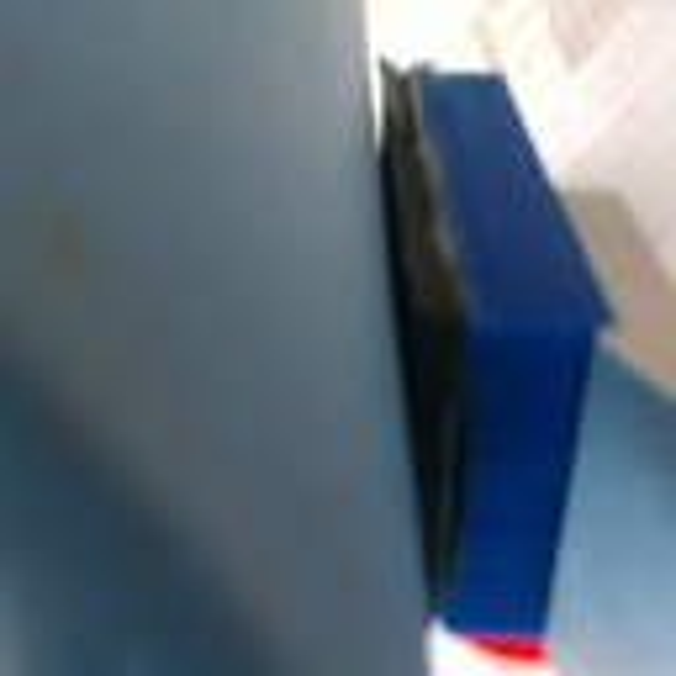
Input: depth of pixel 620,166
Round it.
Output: 25 centimeters
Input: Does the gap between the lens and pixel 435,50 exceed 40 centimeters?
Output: no
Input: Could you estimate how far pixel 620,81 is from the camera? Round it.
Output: 23 centimeters
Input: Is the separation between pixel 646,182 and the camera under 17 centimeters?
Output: no
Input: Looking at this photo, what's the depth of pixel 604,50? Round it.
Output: 23 centimeters
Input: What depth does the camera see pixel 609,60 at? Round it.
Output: 23 centimeters
